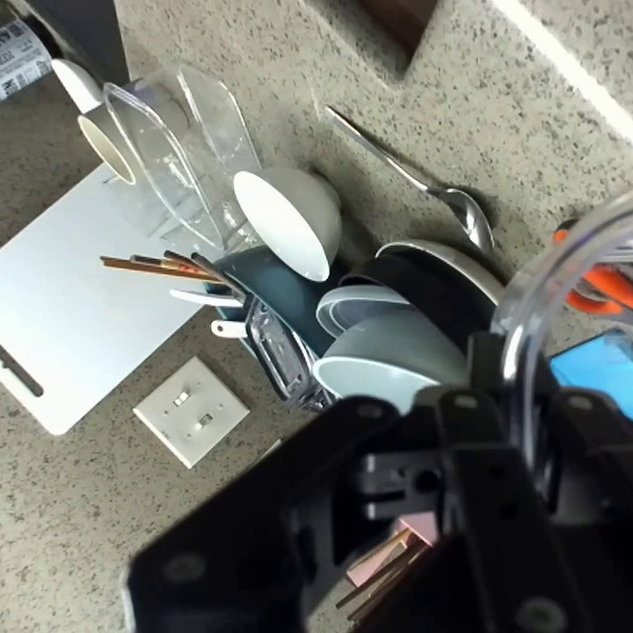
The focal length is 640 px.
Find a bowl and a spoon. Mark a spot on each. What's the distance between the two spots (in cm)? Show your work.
Bowl: pixel (286, 199), depth ≈ 55.2 cm
Spoon: pixel (454, 196), depth ≈ 46.1 cm
Difference in the image plane ≈ 13.5 cm
Depth difference = 55.2 - 46.1 = 9.1 cm
Distance = sqrt(difference in the image plane^2 + depth difference^2) = sqrt(13.5^2 + 9.1^2) = 16.3 cm
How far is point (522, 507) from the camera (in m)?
0.090
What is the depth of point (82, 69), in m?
0.911
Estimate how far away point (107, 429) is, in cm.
88.2
